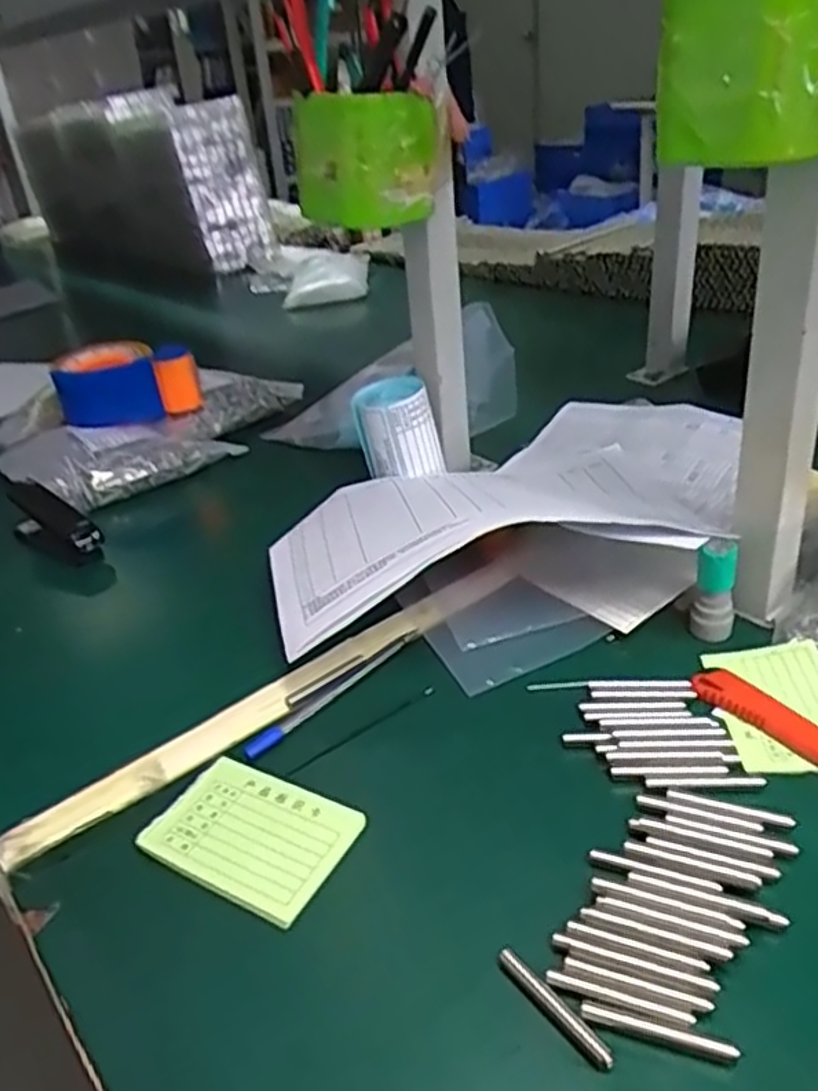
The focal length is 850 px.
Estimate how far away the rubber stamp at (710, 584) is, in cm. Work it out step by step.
Opposite edges: (717, 539), (711, 643)
Actual size across the view ≈ 6.3 cm
Size in pixels = √((717 − 711)² + (643 − 539)²) = 104 px
Distance from the camera = focal length × actual size ÷ size in pixels = 850 × 6.3 ÷ 104 = 51.5 cm
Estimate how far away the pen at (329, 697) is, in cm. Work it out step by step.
Opposite edges: (244, 756), (414, 632)
Actual size across the view ≈ 12.8 cm
Size in pixels = √((414 − 244)² + (756 − 632)²) = 210 px
Distance from the camera = focal length × actual size ÷ size in pixels = 850 × 12.8 ÷ 210 = 51.8 cm
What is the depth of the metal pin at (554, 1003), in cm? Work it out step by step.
Opposite edges: (500, 951), (611, 1068)
Actual size across the view ≈ 6.5 cm
Size in pixels = √((611 − 500)² + (1068 − 951)²) = 161 px
Distance from the camera = focal length × actual size ÷ size in pixels = 850 × 6.5 ÷ 161 = 34.3 cm
